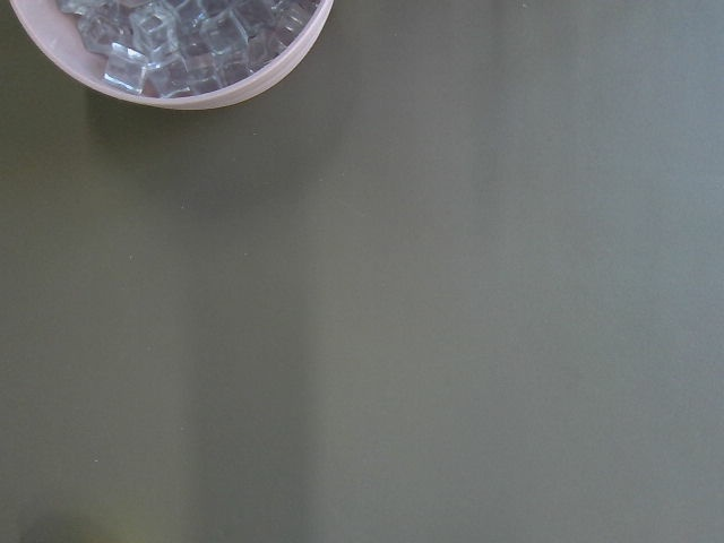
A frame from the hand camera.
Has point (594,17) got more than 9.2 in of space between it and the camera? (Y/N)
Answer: Y
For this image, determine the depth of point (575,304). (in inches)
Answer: 14.7 in
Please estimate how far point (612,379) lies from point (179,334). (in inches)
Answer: 12.4 in
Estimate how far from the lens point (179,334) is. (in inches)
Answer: 15.3 in
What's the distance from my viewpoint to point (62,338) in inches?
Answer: 15.4 in
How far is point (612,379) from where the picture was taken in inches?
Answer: 14.7 in
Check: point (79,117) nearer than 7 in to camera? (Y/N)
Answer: N
